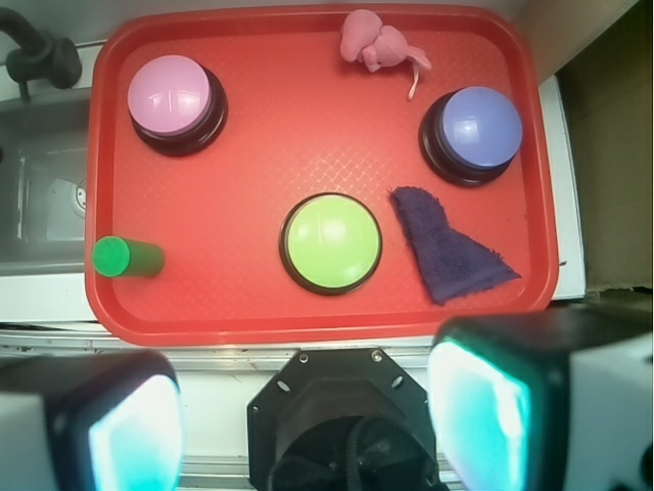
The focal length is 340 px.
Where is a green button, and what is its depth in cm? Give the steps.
Location: (332, 241)
Endpoints: (330, 192), (330, 295)
Size in the image = 295 - 192 = 103 px
Actual size ≈ 8.1 cm
Distance from the camera = focal length · actual size / size in the image = 340 · 8.1 / 103 = 26.7 cm
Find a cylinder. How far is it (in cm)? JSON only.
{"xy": [125, 257], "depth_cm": 22.8}
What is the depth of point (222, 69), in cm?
30.7
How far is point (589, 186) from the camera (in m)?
0.29
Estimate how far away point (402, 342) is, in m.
0.28
